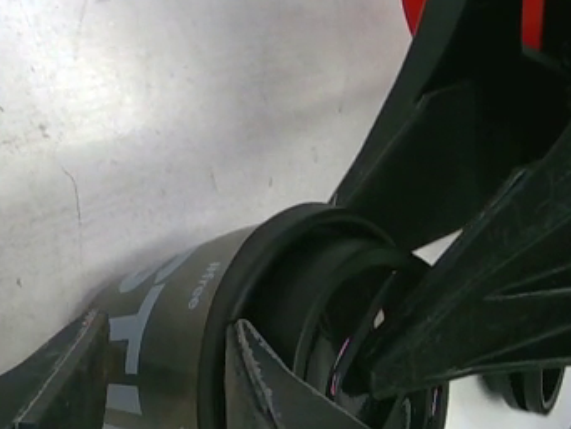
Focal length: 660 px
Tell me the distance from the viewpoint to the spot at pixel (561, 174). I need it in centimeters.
14.8 centimeters

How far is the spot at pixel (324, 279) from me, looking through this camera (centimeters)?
15.4 centimeters

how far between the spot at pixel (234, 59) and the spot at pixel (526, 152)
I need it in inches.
5.3 inches

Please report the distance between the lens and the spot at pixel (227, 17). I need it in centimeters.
29.6 centimeters

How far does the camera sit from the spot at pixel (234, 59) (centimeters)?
29.6 centimeters

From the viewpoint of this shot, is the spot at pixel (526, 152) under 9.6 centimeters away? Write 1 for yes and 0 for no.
0

